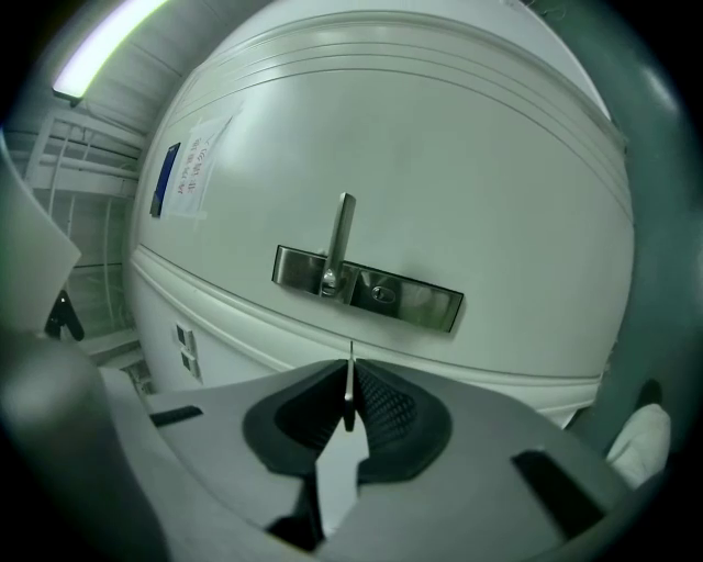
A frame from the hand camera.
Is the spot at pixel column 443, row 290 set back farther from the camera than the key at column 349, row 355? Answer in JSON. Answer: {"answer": false}
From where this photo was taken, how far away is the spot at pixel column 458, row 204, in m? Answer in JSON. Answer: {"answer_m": 0.23}
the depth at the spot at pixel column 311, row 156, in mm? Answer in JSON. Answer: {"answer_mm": 256}
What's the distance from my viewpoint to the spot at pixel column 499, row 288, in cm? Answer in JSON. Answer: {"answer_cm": 23}
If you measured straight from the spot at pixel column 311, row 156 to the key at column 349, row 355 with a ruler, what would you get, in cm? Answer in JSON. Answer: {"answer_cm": 37}
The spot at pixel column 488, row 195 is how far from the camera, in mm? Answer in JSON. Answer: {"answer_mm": 214}
